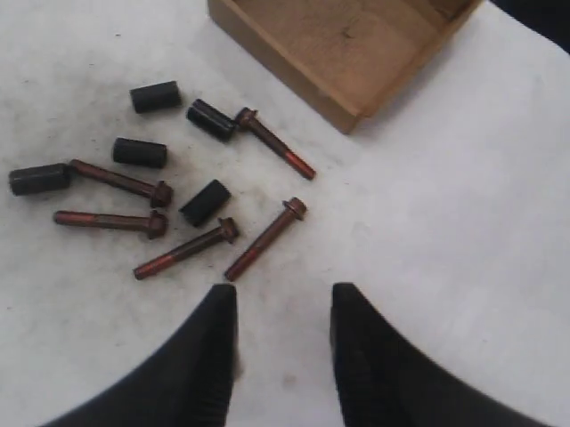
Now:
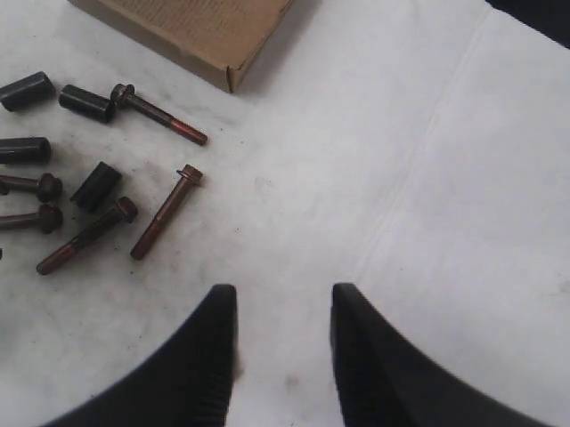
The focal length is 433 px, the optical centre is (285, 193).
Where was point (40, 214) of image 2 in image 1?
[150, 221]
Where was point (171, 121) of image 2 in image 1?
[286, 152]
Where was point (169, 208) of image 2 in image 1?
[270, 237]
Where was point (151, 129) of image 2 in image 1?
[263, 155]
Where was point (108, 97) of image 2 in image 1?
[232, 118]
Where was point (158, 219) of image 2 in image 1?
[257, 245]
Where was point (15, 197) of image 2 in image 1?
[122, 197]
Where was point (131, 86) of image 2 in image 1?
[256, 112]
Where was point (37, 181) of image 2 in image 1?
[153, 188]
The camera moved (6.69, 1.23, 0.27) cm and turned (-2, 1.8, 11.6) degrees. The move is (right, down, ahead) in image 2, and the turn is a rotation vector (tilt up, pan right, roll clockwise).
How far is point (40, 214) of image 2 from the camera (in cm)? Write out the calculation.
In image 1: (150, 221)
Lens distortion: small
Corrected for the turn = (150, 221) rotated by (2, -1.8, -11.6) degrees = (142, 234)
Disparity in x = 142 - 40 = 102 px
Pixels from centre = 142 - 285 = -143 px
Depth = (focal length * move right - pixels from centre * move ahead) / disparity = (433 * 6.69 - (-143) * 0.27) / 102 = (2896.77 - (-38.61)) / 102 = 2935.38 / 102 = 28.8 cm
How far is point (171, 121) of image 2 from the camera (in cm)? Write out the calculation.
In image 1: (286, 152)
Lens distortion: small
Corrected for the turn = (286, 152) rotated by (2, -1.8, -11.6) degrees = (263, 139)
Disparity in x = 263 - 171 = 92 px
Pixels from centre = 263 - 285 = -22 px
Depth = (focal length * move right - pixels from centre * move ahead) / disparity = (433 * 6.69 - (-22) * 0.27) / 92 = (2896.77 - (-5.94)) / 92 = 2902.71 / 92 = 31.6 cm
